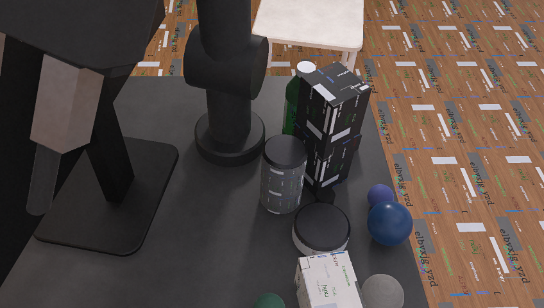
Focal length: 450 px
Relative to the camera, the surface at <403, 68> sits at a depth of 240.5cm.
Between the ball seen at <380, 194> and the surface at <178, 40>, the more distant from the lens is the surface at <178, 40>.
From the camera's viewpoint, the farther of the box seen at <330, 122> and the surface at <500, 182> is the surface at <500, 182>.
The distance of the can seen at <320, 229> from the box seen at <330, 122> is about 16.1cm.
